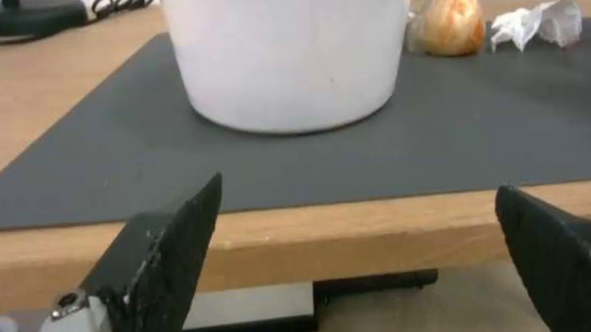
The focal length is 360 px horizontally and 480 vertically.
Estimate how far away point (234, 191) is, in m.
0.21
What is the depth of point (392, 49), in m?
0.27
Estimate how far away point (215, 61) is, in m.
0.24
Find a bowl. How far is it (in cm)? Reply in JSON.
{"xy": [287, 35], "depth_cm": 22.0}
